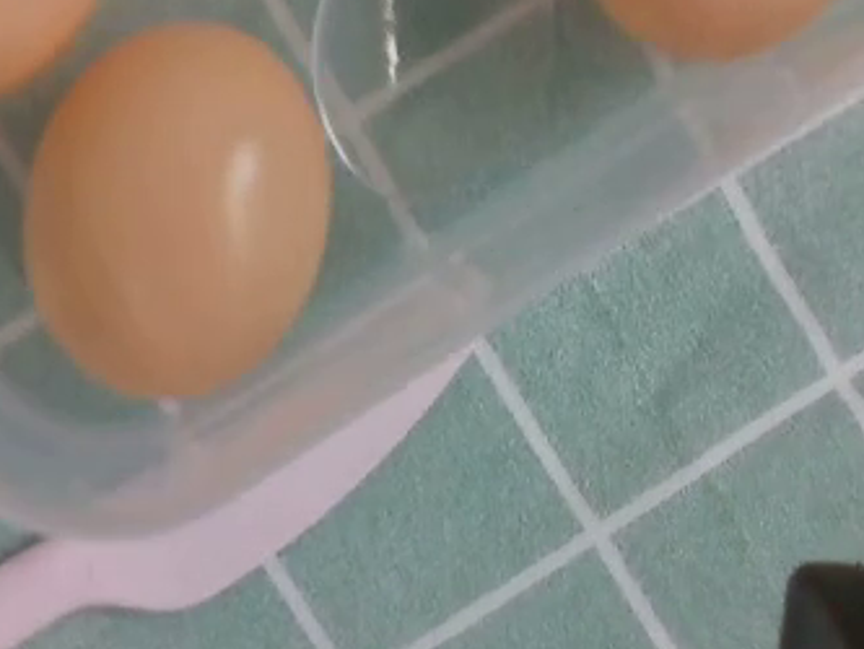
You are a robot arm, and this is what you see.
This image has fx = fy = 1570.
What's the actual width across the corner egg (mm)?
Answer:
41 mm.
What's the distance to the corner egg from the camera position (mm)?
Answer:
204 mm.
